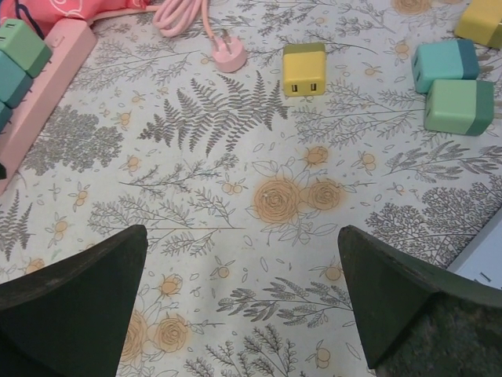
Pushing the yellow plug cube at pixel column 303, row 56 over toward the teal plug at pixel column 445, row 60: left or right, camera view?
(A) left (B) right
B
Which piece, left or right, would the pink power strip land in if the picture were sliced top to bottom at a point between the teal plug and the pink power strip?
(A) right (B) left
B
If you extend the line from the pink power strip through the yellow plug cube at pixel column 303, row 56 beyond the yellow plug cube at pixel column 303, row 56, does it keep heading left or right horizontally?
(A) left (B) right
B
